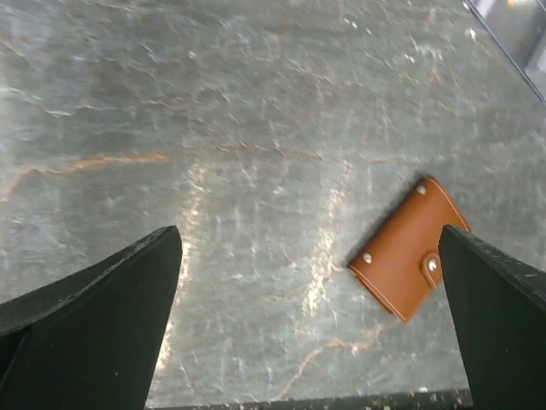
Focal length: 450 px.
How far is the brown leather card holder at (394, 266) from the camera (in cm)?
39.0
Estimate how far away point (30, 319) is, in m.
0.073
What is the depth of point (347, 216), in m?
0.354
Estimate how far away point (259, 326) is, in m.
0.330
